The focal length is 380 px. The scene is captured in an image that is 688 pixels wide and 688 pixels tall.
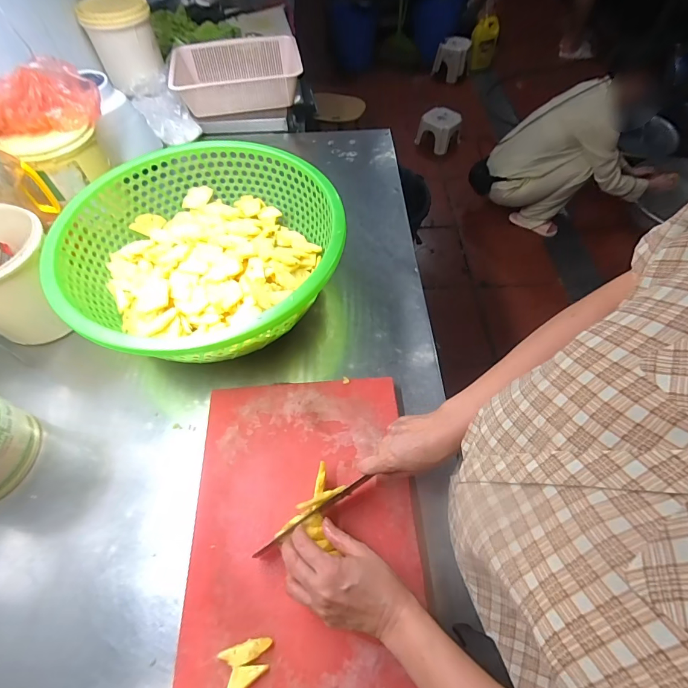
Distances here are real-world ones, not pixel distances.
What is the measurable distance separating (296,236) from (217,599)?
60.1 centimetres

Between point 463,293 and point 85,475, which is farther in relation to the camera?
point 463,293

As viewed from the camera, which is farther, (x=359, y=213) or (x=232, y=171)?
(x=359, y=213)

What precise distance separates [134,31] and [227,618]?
4.101 ft

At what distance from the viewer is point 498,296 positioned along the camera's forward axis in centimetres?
169.3

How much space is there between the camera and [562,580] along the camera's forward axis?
202mm

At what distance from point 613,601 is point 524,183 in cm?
187.9

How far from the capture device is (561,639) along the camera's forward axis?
0.635ft

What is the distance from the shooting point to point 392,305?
733mm

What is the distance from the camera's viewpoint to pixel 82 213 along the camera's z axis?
0.645 meters

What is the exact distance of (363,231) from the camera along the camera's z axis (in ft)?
2.746

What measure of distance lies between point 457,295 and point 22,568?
1.611 meters

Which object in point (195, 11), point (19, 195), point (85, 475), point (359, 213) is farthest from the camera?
point (195, 11)

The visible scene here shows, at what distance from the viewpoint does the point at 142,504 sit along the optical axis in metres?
0.538

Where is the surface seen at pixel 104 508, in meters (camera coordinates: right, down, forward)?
(-0.341, 0.235, 0.536)

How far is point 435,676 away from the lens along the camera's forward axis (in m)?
0.341

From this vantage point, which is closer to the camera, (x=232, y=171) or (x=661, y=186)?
(x=232, y=171)

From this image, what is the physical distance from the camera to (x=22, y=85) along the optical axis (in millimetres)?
655

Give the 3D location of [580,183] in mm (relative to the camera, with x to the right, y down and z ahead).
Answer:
(1044, -711, 1659)

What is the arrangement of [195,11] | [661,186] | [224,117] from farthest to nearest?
[661,186]
[195,11]
[224,117]

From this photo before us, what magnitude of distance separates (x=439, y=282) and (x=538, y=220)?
2.039 ft

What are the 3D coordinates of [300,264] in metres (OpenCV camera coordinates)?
(-0.077, -0.142, 0.667)

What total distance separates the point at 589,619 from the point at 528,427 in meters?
0.121
